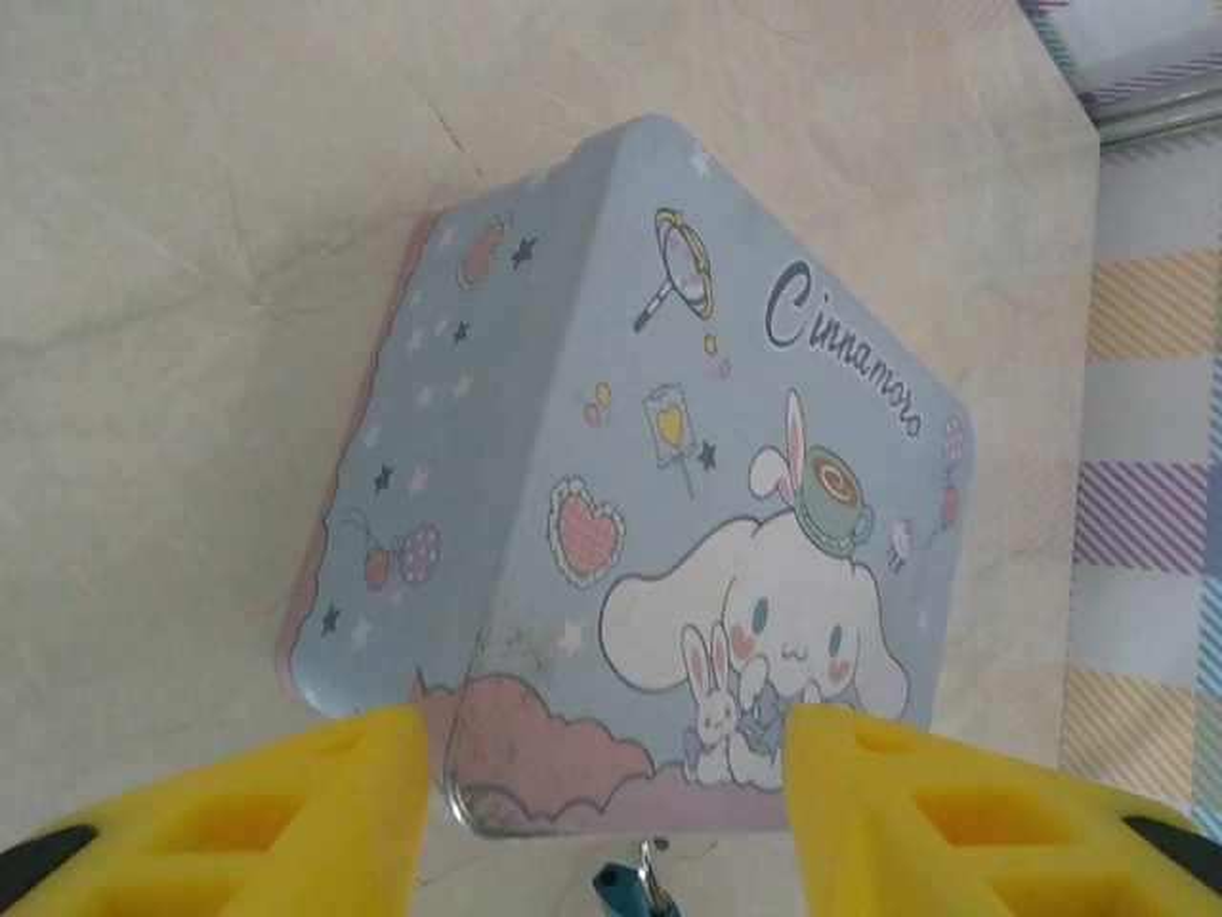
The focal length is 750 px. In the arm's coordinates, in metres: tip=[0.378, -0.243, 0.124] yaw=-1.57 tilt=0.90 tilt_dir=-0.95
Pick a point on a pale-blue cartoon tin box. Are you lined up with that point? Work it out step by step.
Pale-blue cartoon tin box: pixel (646, 505)
Spot straight below the gripper: (471, 698)
Gap right in the picture ~ 0.033 m
Gap up in the picture ~ 0.028 m
Picture right, in the arm's axes = (cos(yaw), sin(yaw)) = (cos(-1.57), sin(-1.57)) = (0.001, -1.000)
Picture up, in the arm's axes = (-sin(yaw), cos(yaw)) = (1.000, 0.001)
Move = gap right * picture right + gap up * picture up = 0.033 * (0.001, -1.000) + 0.028 * (1.000, 0.001) = (0.028, -0.033) m
Goal = tip + move = (0.378, -0.243) + (0.028, -0.033) = (0.406, -0.276) m
Distance to move = sqrt(0.028**2 + (-0.033)**2) = 0.043 m
Lined up (within 0.02 m)? 0.043 >= 0.02, so no
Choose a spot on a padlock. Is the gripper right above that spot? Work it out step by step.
Padlock: pixel (631, 889)
Spot straight below the gripper: (471, 698)
Gap right in the picture ~ 0.070 m
Gap up in the picture ~ -0.069 m
Picture right, in the arm's axes = (cos(yaw), sin(yaw)) = (cos(-1.57), sin(-1.57)) = (0.001, -1.000)
Picture up, in the arm's axes = (-sin(yaw), cos(yaw)) = (1.000, 0.001)
Move = gap right * picture right + gap up * picture up = 0.070 * (0.001, -1.000) + (-0.069) * (1.000, 0.001) = (-0.069, -0.070) m
Goal = tip + move = (0.378, -0.243) + (-0.069, -0.070) = (0.309, -0.313) m
Distance to move = sqrt((-0.069)**2 + (-0.070)**2) = 0.098 m
Lined up (within 0.02 m)? 0.098 >= 0.02, so no
